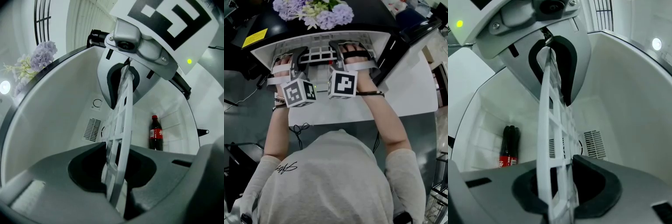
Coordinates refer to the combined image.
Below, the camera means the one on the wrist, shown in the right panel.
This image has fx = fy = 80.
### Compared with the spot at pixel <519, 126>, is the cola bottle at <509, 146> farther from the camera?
Nope.

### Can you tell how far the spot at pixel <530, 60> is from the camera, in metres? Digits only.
0.078

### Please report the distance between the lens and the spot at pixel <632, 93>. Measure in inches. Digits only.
3.9

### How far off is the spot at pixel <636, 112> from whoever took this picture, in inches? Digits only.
3.8

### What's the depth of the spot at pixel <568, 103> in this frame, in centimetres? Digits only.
12.2

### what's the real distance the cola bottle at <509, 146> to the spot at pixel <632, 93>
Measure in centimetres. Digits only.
35.9

